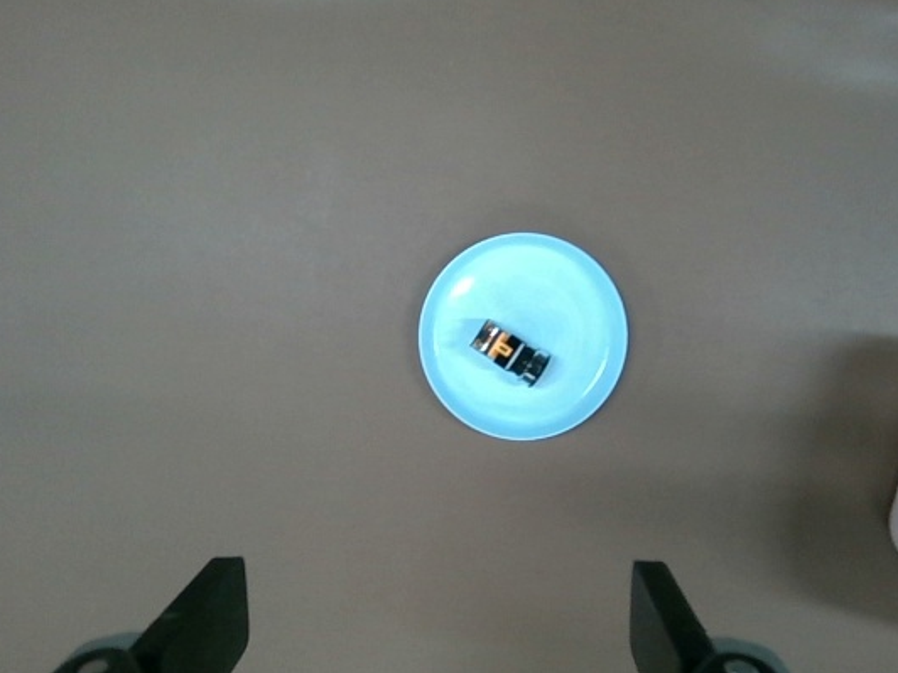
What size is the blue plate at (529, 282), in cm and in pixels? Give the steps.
Actual span ≈ 18.7 cm
Opposite edges: (419, 336), (627, 336)
Apparent span = 627 − 419 = 208 px
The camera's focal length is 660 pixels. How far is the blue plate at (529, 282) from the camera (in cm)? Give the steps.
Depth = focal length × actual span ÷ apparent span = 660 × 18.7 ÷ 208 = 59.3 cm
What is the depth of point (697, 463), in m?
0.603
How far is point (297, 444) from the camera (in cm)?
61.8
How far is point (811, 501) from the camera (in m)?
0.600
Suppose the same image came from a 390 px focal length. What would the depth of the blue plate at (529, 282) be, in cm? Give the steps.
Depth = focal length × actual span ÷ apparent span = 390 × 18.7 ÷ 208 = 35.1 cm
